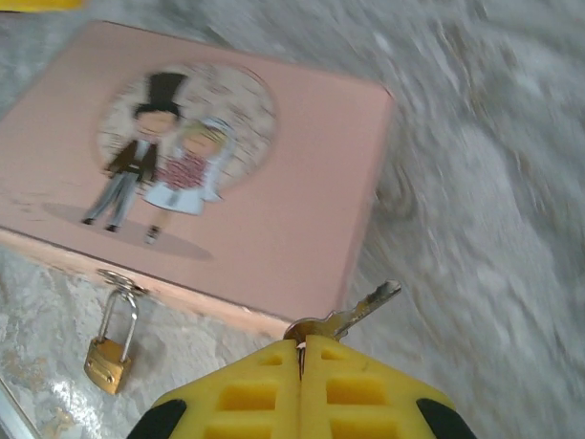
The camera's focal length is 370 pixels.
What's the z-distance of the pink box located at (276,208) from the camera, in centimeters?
Roughly 21.3 cm.

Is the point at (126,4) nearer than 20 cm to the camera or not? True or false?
False

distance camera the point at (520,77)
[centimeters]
About 38.5 cm.

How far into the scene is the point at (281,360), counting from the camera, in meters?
Estimated at 0.081 m.

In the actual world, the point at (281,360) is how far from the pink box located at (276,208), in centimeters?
That's roughly 13.8 cm.

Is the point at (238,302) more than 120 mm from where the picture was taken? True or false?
True

